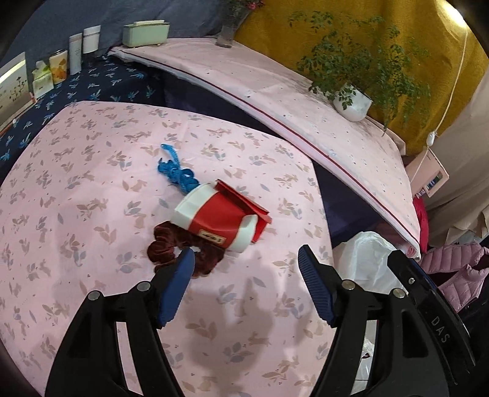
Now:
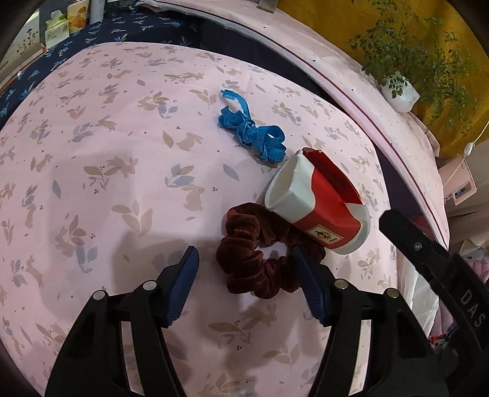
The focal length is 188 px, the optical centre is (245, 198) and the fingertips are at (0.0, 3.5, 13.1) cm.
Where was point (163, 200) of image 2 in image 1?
[123, 223]
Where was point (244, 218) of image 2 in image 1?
[161, 229]
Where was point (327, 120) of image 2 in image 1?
[255, 149]
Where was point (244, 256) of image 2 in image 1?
[157, 250]
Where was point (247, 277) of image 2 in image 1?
[162, 263]
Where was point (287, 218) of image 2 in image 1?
[182, 227]
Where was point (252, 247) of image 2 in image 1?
[165, 246]
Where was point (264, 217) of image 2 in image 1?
[174, 229]
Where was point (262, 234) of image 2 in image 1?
[175, 239]
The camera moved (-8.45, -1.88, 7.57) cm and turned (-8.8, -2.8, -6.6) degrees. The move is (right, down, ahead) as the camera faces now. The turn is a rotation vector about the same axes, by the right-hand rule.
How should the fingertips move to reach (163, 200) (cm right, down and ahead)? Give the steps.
Match in image 1: (123, 223)
Lens distortion: too large to triangulate
Estimated depth ≈ 13.5 cm
Right of the camera ≈ -6.2 cm
Down from the camera ≈ 0.2 cm
From the fingertips = (right, down, depth) - fingertips = (-6.2, 0.2, 13.5) - (0.0, 3.5, 13.1) = (-6.2, -3.3, 0.4) cm
Would closing now pinch that exact spot? no
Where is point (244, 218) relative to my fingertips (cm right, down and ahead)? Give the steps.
Match in image 1: (161, 229)
Lens distortion: too large to triangulate
Estimated depth ≈ 12.6 cm
Right of the camera = (x - centre x) × depth / focal length = (244 - 245) × 12.6 / 188 = -0.1 cm
Down from the camera = (y - centre y) × depth / focal length = (218 - 198) × 12.6 / 188 = 1.3 cm
From the fingertips = (right, down, depth) - fingertips = (-0.1, 1.3, 12.6) - (0.0, 3.5, 13.1) = (-0.1, -2.2, -0.5) cm
Would closing now pinch that exact spot? no
